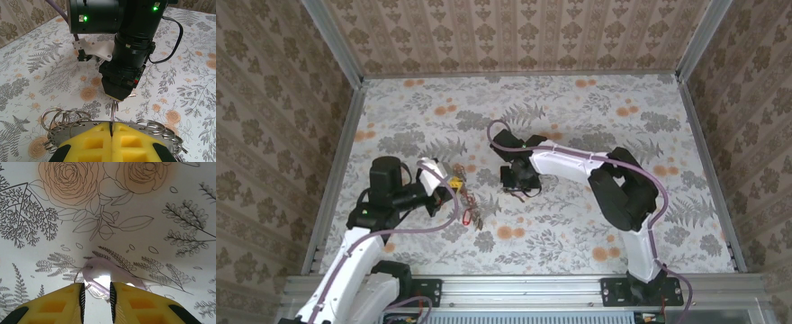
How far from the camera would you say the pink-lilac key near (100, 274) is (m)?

About 0.104m

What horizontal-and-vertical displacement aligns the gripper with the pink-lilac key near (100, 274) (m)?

0.002m right, 0.001m up

